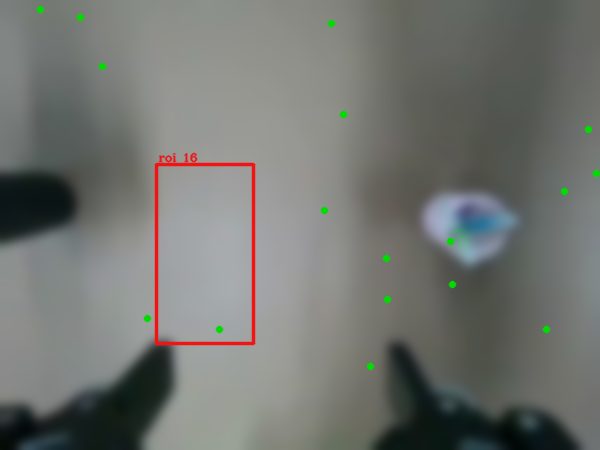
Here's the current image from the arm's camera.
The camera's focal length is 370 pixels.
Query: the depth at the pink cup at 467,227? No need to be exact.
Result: 53 cm
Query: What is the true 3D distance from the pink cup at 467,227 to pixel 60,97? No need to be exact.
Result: 65 cm
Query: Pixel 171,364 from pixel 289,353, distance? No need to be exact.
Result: 52 cm
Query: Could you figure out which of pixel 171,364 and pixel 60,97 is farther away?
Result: pixel 60,97
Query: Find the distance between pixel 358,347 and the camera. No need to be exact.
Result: 64 cm
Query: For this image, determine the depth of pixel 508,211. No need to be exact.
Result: 59 cm
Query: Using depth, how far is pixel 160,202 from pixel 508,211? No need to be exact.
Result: 57 cm
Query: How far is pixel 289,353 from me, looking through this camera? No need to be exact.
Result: 64 cm
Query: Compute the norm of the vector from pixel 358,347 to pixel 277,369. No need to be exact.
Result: 15 cm
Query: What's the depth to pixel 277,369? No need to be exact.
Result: 64 cm
